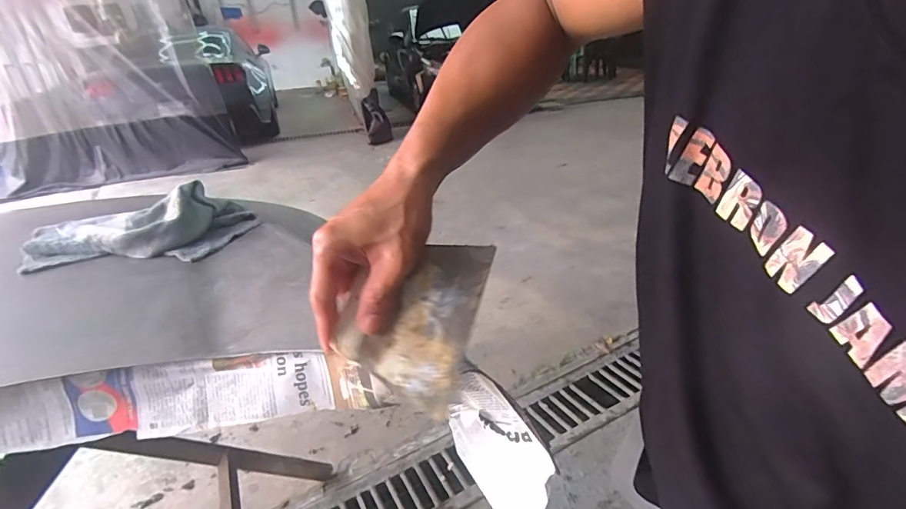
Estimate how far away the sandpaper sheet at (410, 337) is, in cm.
35.5
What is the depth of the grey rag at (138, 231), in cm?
66.9
